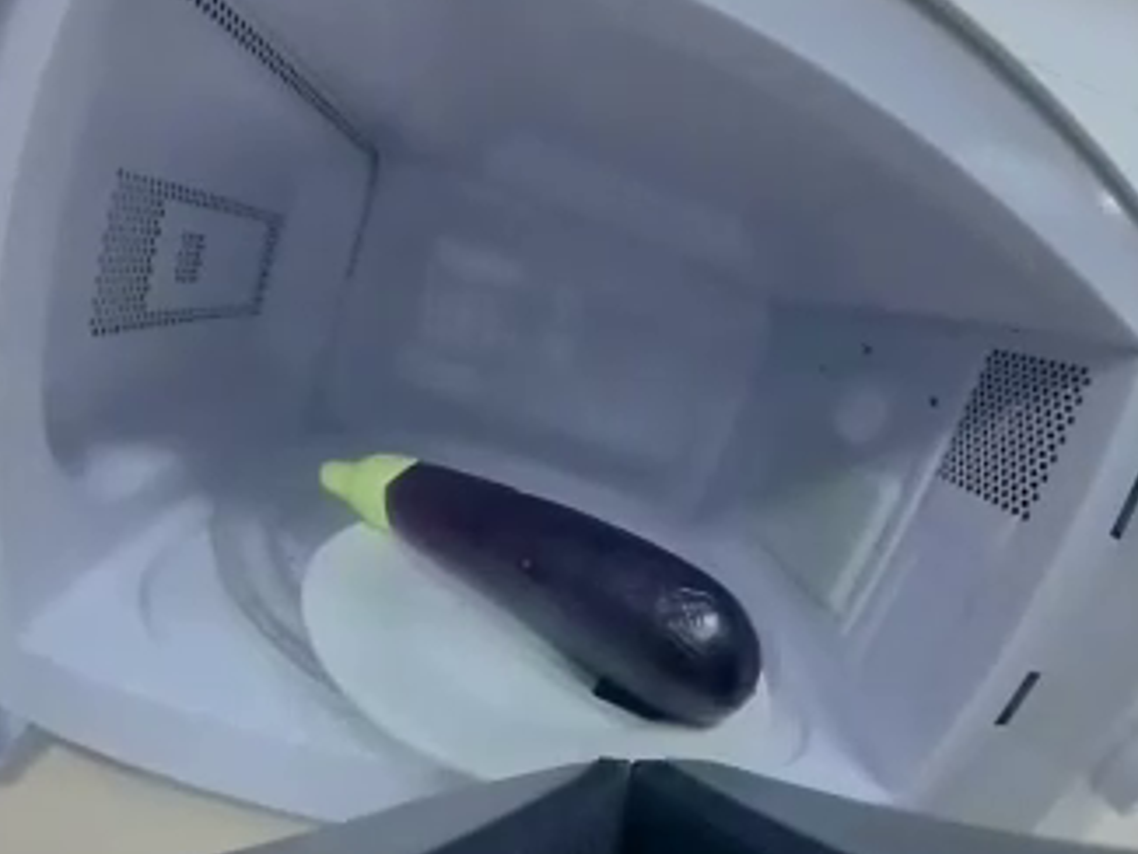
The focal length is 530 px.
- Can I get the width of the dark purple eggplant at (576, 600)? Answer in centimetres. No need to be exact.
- Approx. 4cm
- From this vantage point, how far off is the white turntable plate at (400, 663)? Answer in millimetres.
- Approx. 139mm
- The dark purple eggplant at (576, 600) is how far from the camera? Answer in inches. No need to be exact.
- Approx. 6in
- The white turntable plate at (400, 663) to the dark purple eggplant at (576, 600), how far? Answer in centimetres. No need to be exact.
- Approx. 5cm
